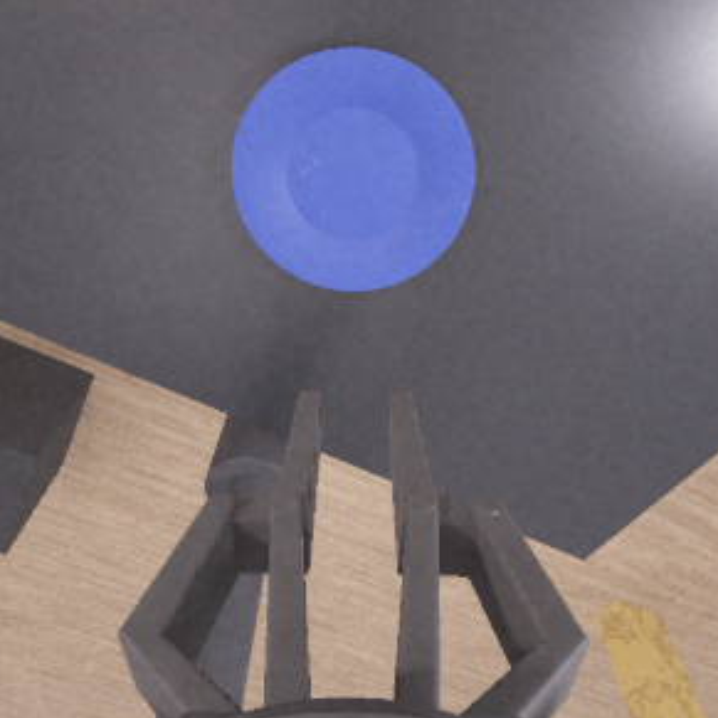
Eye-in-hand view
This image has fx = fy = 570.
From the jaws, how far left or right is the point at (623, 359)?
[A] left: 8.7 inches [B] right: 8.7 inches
[B] right: 8.7 inches
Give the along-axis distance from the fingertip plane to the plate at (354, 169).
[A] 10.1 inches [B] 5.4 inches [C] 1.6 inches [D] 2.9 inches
[A] 10.1 inches
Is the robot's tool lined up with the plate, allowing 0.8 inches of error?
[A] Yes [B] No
[A] Yes
